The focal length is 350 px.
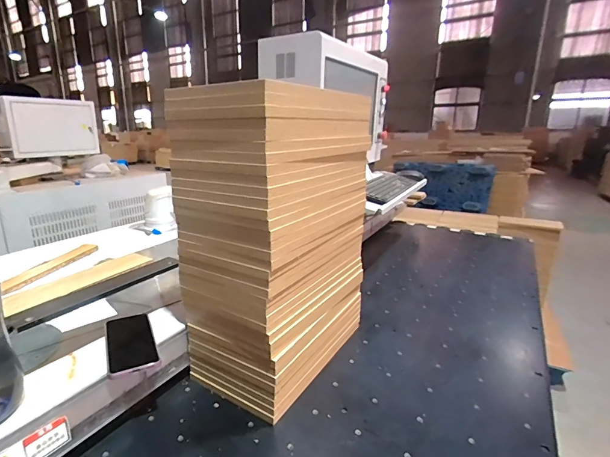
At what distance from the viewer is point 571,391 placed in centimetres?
211.5

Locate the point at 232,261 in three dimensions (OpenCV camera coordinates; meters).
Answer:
(-0.114, 0.052, 0.542)

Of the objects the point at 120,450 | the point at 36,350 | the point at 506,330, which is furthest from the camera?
the point at 506,330

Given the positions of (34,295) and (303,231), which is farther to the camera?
(34,295)

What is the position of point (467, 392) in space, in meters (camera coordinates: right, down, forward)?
(0.295, 0.303, 0.689)

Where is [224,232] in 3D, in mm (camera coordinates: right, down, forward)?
(-126, 6, 536)

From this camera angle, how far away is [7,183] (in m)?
1.993

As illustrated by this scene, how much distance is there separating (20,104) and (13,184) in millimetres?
532

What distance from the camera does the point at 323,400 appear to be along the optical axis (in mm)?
643

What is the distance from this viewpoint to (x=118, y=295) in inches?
29.50

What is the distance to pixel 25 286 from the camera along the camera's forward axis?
75.8 cm

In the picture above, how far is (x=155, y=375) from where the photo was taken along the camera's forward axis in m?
0.591

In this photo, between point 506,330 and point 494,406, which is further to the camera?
point 506,330

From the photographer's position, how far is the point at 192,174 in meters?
0.540

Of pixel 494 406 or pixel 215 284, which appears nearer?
pixel 215 284

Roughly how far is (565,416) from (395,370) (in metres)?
1.800

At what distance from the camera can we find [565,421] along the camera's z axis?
6.300ft

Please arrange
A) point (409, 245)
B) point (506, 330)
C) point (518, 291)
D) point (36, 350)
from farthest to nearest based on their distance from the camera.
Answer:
point (409, 245) → point (518, 291) → point (506, 330) → point (36, 350)

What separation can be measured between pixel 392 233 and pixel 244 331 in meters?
1.246

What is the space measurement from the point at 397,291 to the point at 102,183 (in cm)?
214.5

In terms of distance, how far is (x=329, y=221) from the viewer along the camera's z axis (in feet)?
2.131

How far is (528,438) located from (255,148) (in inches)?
24.37

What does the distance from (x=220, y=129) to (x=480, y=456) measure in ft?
2.020
